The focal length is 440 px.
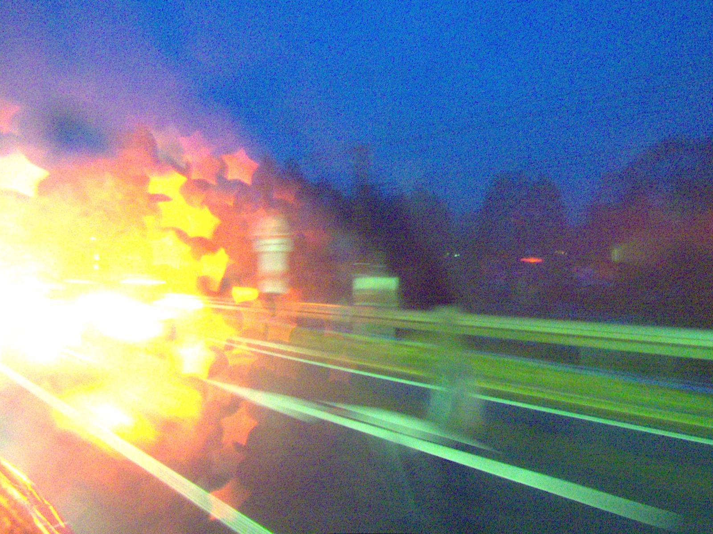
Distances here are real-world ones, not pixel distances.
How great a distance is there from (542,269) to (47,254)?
89371 mm

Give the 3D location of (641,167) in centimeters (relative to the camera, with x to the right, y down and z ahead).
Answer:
(2669, -906, 4038)

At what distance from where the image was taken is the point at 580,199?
18.7 m

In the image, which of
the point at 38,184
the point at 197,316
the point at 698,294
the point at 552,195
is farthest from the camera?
the point at 38,184

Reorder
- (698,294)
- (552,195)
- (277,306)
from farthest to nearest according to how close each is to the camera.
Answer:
(698,294) → (552,195) → (277,306)

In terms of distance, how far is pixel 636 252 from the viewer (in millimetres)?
37535

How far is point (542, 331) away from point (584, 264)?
13.8m

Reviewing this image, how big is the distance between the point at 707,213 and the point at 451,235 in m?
30.1

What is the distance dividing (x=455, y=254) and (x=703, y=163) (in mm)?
33717

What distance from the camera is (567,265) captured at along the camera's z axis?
20.7m

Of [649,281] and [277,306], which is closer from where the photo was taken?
[277,306]

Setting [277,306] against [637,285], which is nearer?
[277,306]

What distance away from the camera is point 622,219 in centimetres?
3836

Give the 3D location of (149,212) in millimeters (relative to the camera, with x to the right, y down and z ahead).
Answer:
(-22514, -5836, 49586)

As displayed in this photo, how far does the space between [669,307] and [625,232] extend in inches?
327

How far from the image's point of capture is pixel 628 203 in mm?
37550

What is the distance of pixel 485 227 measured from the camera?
868 inches

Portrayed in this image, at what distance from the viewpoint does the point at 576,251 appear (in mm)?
18420

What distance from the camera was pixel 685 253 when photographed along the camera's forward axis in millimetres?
38544

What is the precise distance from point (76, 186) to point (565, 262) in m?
70.9

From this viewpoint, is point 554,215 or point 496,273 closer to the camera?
point 554,215

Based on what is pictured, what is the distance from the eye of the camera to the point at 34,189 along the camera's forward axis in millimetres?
77448

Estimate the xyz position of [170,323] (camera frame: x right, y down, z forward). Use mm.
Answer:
(-3066, 904, 7491)
